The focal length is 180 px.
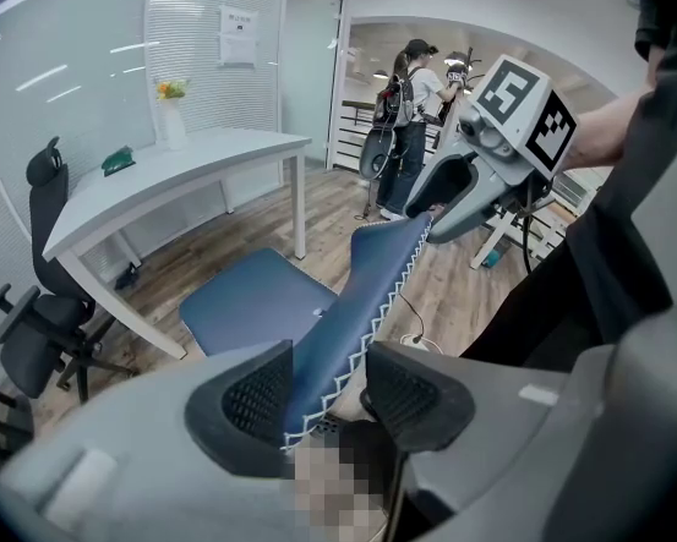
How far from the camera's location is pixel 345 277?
3.865 feet

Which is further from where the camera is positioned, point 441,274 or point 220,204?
point 220,204

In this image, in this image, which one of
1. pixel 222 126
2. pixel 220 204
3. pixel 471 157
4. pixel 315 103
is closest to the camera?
pixel 471 157

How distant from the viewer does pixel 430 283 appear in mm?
1212

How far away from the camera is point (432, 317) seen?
1.039m

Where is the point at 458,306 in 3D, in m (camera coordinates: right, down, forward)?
(0.793, 0.247, 1.107)

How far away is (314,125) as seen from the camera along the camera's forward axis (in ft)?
6.070

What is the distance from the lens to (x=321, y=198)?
183.0 cm

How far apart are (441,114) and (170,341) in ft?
8.696

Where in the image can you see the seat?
(245,310)

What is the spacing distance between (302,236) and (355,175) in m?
1.795

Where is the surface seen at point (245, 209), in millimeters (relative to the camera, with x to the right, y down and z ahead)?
(-885, -574, 1558)

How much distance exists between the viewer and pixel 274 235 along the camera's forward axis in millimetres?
1368

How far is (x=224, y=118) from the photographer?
1010mm

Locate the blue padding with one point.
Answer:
[358,297]

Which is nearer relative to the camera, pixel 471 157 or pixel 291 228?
pixel 471 157

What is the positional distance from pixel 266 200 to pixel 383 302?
1919 mm

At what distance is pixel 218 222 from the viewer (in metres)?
1.394

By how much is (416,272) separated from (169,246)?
1932mm
